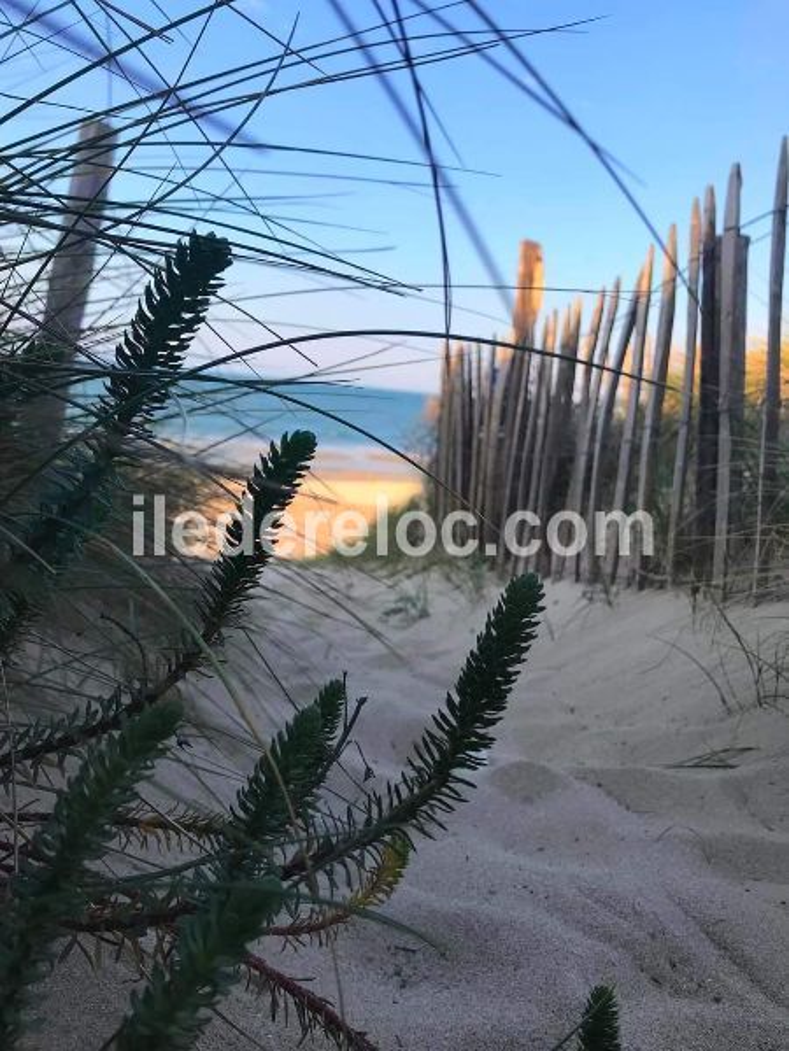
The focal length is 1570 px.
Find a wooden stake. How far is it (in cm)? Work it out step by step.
Position in the image: (770, 380)
Edges: (756, 591), (784, 139)
Size in the image = √((784 - 756)² + (591 - 139)²) = 453 px
Actual size ≈ 105.0 cm
Distance = focal length · actual size / size in the image = 1570 · 105.0 / 453 = 363.9 cm
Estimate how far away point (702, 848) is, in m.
2.290
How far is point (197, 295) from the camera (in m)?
1.426
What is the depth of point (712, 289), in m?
4.266
